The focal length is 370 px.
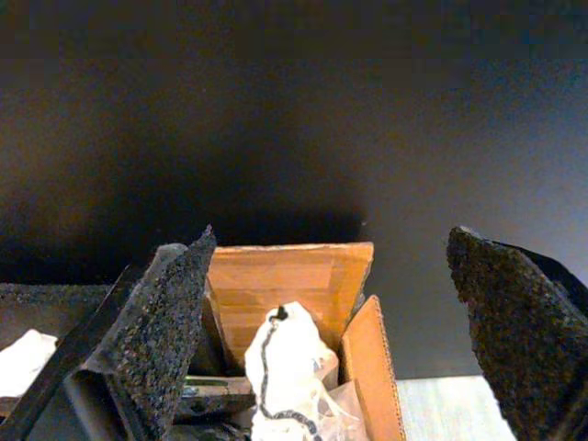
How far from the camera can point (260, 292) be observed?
0.37 m

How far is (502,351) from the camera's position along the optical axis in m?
0.08

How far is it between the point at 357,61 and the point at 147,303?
7.40 inches

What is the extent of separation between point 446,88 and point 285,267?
0.19 metres

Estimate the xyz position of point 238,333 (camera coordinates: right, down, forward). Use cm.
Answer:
(-6.5, 14.0, 44.2)

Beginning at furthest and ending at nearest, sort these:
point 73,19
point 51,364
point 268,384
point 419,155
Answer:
point 268,384
point 419,155
point 73,19
point 51,364

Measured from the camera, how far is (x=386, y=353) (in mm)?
348

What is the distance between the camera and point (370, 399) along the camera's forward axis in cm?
36.6

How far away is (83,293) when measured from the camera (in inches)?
14.81

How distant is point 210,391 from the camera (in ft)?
1.33

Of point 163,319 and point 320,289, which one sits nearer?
point 163,319

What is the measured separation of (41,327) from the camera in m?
0.39

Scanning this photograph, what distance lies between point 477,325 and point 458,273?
0.01 meters

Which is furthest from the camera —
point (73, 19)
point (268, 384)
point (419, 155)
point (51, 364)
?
point (268, 384)

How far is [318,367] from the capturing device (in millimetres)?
386

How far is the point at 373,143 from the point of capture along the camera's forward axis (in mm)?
261

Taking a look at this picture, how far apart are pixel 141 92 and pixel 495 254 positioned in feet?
0.70

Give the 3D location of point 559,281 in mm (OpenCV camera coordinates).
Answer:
(51, 13, 71)

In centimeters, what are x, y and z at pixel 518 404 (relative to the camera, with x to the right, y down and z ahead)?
(4.5, 3.8, 7.5)

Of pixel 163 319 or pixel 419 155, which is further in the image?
pixel 419 155

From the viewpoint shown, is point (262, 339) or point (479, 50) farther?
point (262, 339)

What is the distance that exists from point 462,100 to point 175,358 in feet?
0.75

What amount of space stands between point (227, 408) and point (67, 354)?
39.3cm
